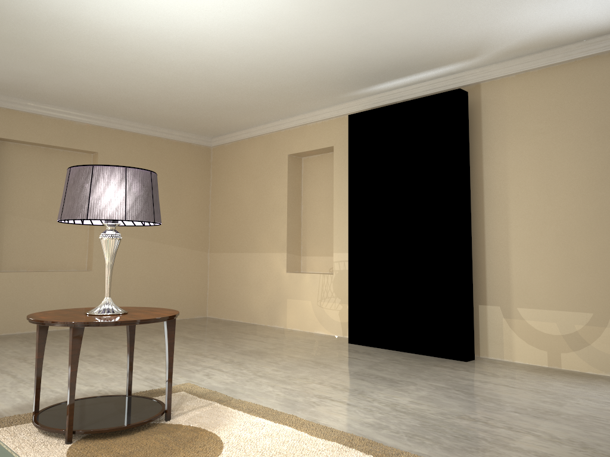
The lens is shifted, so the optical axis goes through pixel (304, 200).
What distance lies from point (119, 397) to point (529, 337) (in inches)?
115

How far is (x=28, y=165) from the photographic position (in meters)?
5.57

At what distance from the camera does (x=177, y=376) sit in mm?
3428

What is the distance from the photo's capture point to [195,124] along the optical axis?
6.37 metres

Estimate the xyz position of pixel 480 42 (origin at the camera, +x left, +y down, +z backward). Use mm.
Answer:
(-1289, -1160, -3876)

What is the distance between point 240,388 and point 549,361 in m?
2.27

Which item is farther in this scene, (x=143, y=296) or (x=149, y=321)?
(x=143, y=296)

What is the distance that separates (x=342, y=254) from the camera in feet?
17.4

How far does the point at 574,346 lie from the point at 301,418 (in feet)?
7.44

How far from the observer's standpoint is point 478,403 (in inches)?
113

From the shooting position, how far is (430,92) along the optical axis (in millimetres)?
4685

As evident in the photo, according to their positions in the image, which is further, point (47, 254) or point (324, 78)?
point (47, 254)

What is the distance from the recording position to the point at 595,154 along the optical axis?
12.3ft

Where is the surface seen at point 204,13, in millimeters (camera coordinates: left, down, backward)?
(658, -1227, -3459)

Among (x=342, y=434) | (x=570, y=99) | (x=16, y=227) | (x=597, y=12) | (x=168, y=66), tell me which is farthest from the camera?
(x=16, y=227)

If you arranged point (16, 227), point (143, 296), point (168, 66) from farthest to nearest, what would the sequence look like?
point (143, 296), point (16, 227), point (168, 66)

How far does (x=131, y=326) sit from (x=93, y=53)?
241cm

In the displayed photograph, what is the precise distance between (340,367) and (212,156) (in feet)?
13.2

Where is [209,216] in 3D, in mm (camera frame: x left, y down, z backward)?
(1258, 221, -6986)

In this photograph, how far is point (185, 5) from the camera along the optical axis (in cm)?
335

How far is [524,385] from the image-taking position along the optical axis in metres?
3.28

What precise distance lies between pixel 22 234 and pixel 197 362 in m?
2.78

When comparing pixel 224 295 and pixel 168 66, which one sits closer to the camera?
pixel 168 66
